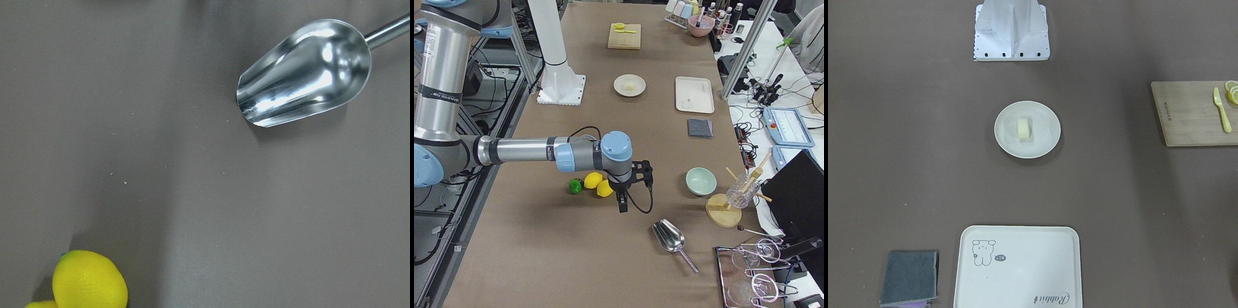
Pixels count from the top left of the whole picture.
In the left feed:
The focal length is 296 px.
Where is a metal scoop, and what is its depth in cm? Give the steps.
Pixel: (304, 71)
Endpoints: (310, 23), (341, 105)
Apparent size = sqrt((341 - 310)**2 + (105 - 23)**2) = 88 px
Physical size ~ 9.8 cm
Distance = focal length * physical size / apparent size = 296 * 9.8 / 88 = 33.0 cm
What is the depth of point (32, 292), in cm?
34.9
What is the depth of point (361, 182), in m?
0.36
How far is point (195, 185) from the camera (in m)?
0.36
